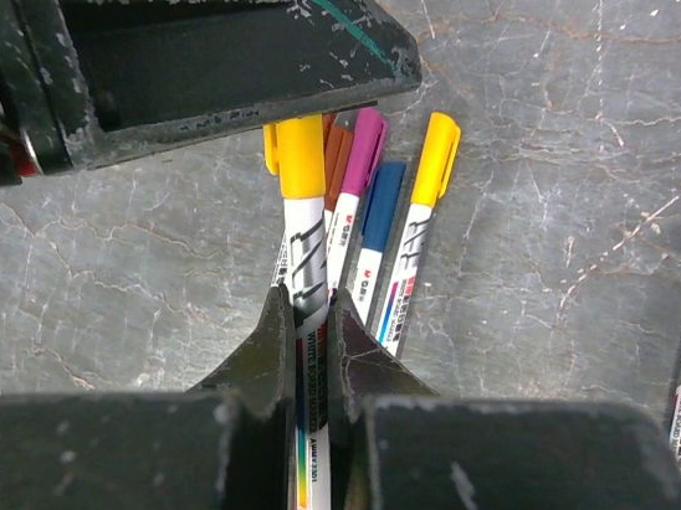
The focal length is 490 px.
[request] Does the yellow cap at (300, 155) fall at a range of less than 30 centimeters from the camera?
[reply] yep
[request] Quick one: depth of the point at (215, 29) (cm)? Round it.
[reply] about 9 centimeters
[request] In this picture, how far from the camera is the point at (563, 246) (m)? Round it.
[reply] about 0.21 meters
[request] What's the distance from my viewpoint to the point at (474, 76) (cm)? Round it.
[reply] about 22 centimeters
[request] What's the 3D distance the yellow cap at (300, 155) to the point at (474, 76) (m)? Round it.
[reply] about 0.15 meters
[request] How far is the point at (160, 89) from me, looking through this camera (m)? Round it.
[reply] about 0.08 meters
